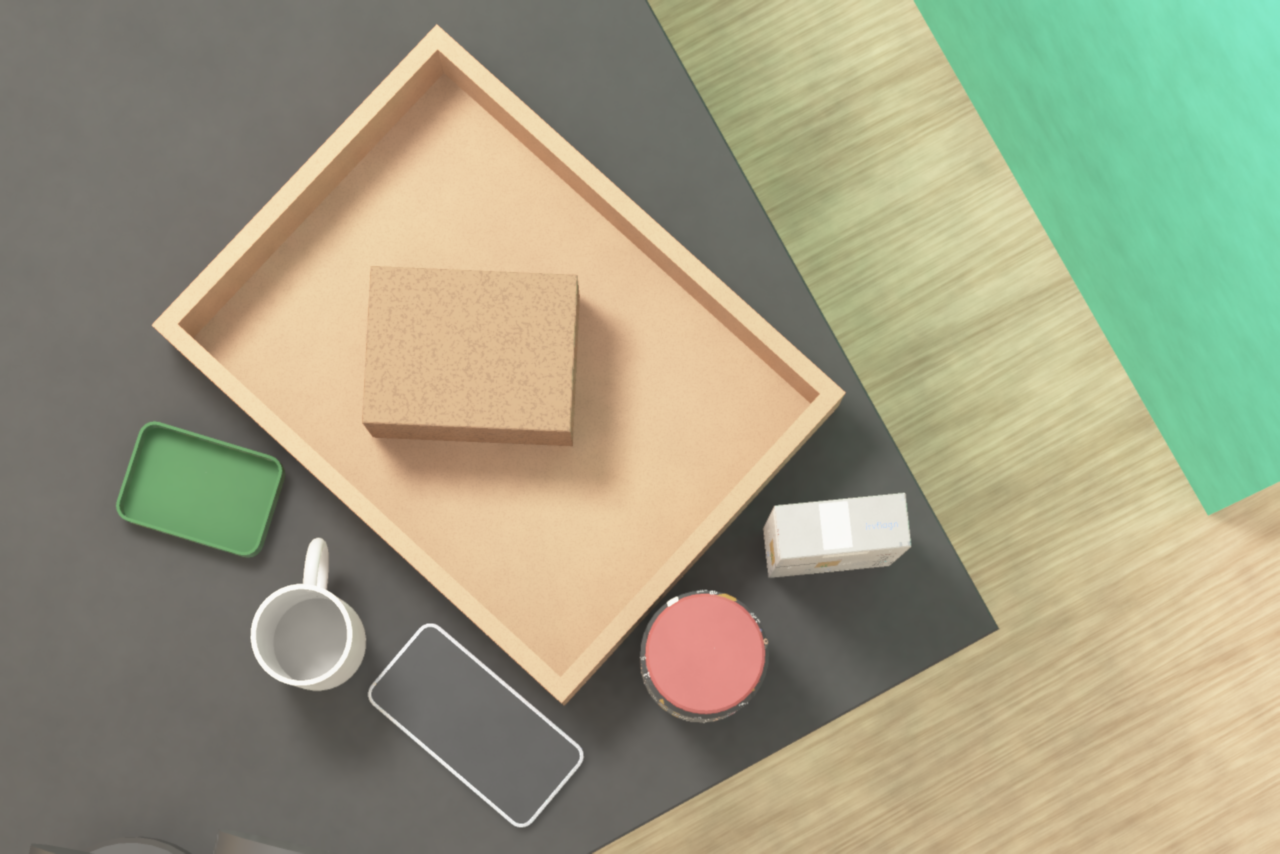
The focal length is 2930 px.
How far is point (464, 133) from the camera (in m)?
2.195
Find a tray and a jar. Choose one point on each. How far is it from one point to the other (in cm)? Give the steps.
Tray: at (200, 489), depth ~ 216.2 cm
Jar: at (703, 656), depth ~ 202.6 cm
Gap in the image plane ~ 38.5 cm
Depth gap = 216.2 - 202.6 = 13.6 cm
Distance = sqrt(gap in the image plane**2 + depth gap**2) = sqrt(38.5**2 + 13.6**2) = 40.8 cm
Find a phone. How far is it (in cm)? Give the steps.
Pixel: (475, 725)
Edge pixels: (396, 657), (555, 793)
Size in pixels = sqrt((555 - 396)**2 + (793 - 657)**2) = 209 px
Real size ~ 15.2 cm
Depth = focal length * real size / size in pixels = 2930 * 15.2 / 209 = 213.1 cm
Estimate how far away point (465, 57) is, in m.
2.129
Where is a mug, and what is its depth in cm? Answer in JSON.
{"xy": [309, 630], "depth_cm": 214.8}
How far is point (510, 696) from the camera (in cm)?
213.8
